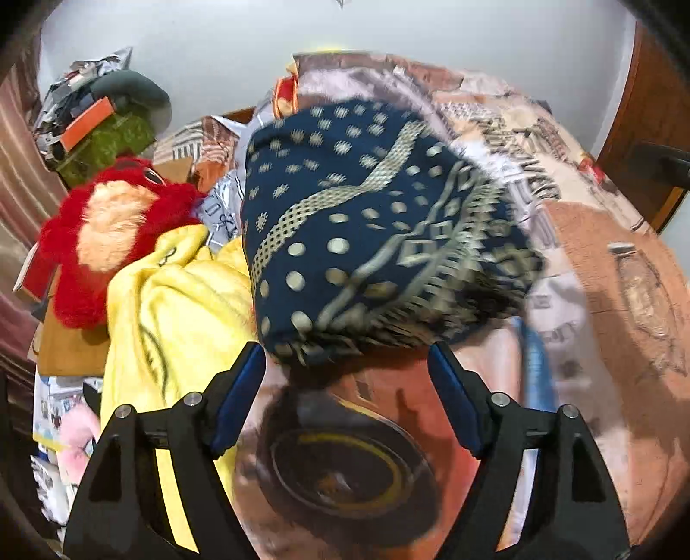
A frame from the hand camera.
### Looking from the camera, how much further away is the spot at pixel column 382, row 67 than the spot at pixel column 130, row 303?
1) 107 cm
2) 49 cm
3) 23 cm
3

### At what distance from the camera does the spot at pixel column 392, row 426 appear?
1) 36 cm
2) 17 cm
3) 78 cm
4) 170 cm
2

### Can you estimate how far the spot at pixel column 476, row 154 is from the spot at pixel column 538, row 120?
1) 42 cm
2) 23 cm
2

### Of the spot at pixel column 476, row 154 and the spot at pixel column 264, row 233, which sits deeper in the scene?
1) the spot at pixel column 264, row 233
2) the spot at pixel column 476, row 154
2

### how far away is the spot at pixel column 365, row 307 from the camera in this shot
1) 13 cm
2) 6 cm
1

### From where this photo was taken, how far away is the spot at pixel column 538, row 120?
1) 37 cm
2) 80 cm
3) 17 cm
1

